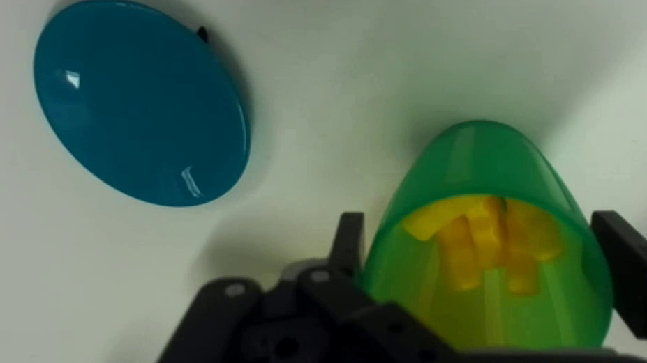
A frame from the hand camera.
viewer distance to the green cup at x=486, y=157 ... 16.2 centimeters
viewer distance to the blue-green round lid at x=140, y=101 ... 21.7 centimeters
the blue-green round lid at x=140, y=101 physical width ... 9.6 centimeters
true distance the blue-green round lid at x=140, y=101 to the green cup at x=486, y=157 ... 14.8 centimeters
